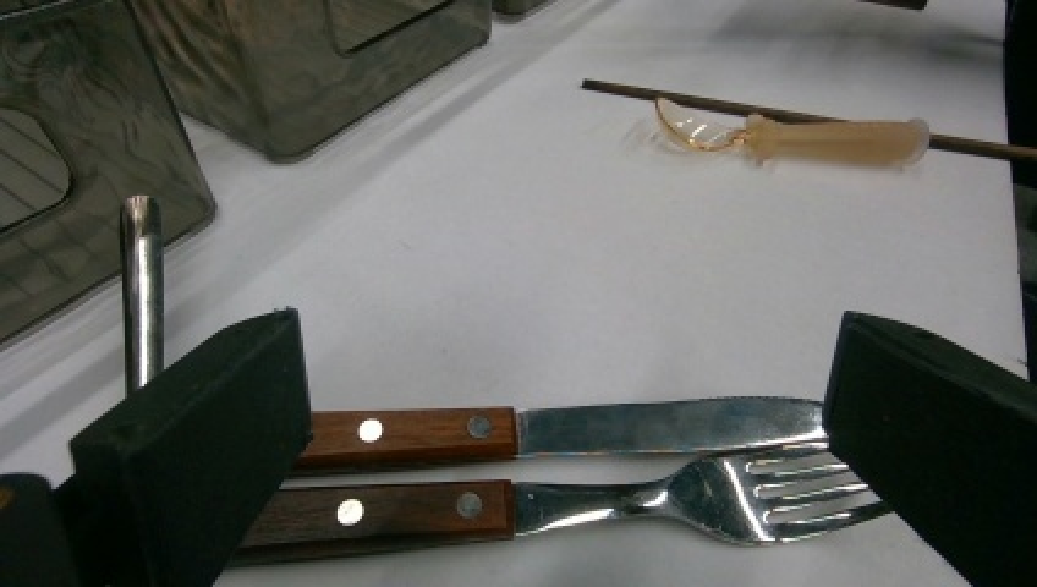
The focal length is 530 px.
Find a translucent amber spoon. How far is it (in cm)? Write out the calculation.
Pixel: (867, 143)
Endpoints: (664, 125), (924, 147)
Size in pixels = sqrt((924 - 664)**2 + (147 - 125)**2) = 261 px
Actual size ~ 11.8 cm
Depth = focal length * actual size / size in pixels = 530 * 11.8 / 261 = 24.0 cm
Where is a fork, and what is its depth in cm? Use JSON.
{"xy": [776, 495], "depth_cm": 13.7}
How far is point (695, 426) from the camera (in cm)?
14.7
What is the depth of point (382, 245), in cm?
18.8
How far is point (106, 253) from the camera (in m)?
0.160
